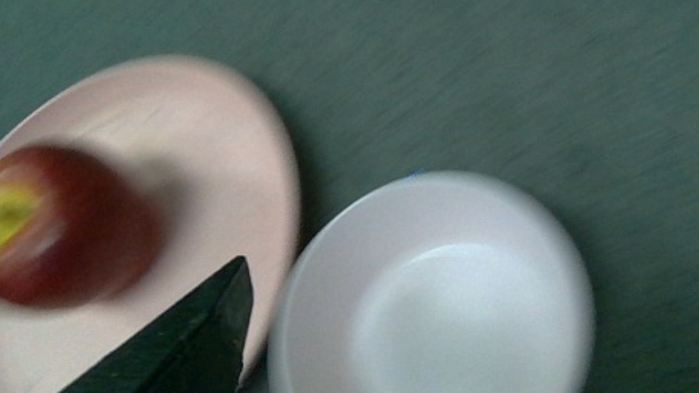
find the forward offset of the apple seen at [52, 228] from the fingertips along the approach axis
About 13.2 centimetres.
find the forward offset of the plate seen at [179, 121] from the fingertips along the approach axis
About 23.8 centimetres.
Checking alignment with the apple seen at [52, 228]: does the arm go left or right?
Confirmed: left.
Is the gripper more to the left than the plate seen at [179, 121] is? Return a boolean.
false
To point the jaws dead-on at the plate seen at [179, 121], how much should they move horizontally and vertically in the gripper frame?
It's 16.2 centimetres to the left and 10.3 centimetres down.
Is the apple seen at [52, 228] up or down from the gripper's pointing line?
To aim directly at the apple seen at [52, 228], the end effector must shift, in its own frame, down.
